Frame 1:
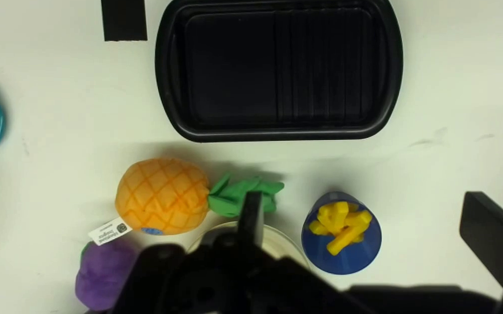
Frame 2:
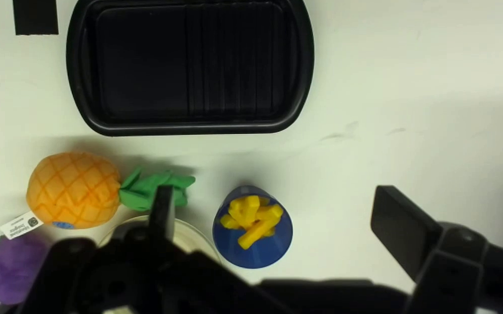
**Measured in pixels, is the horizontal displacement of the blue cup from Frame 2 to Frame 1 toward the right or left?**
right

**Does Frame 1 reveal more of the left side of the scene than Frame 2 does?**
yes

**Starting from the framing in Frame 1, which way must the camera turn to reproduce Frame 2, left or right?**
right

